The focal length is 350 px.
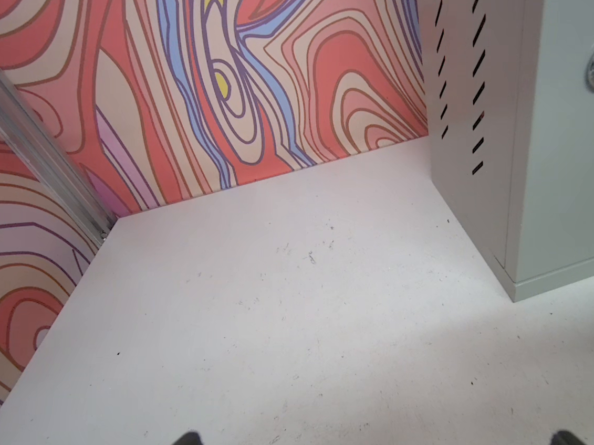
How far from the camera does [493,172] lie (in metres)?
0.252

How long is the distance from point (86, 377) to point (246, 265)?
17.7 centimetres

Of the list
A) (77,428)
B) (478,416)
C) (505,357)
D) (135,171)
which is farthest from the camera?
(135,171)

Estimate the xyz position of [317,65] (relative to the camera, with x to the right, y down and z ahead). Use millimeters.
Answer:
(37, -213, 541)

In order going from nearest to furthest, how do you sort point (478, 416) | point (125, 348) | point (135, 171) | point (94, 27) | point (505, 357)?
point (478, 416) < point (505, 357) < point (125, 348) < point (94, 27) < point (135, 171)

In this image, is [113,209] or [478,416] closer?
[478,416]

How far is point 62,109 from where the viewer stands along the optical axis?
596 mm

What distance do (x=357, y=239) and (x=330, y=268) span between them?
4.9 cm

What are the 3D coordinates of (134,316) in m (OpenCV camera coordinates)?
(-0.171, 0.099, 0.434)

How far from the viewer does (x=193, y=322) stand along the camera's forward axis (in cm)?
39.3

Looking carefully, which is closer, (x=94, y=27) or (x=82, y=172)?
(x=94, y=27)

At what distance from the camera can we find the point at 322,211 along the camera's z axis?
18.59 inches

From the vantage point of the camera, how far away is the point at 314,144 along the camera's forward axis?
0.598 metres

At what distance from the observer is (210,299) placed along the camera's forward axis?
16.23 inches

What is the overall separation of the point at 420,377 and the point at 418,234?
0.163 m

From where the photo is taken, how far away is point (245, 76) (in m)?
0.556

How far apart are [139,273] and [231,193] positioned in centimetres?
16.8

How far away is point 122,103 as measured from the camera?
0.587 meters

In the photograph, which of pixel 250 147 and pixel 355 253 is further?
pixel 250 147

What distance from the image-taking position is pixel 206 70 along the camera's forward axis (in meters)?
0.556

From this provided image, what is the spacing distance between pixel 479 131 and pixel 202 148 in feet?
1.485

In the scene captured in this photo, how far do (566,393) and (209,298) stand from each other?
349 millimetres

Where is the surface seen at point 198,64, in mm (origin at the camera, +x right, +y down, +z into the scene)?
(-127, -203, 554)
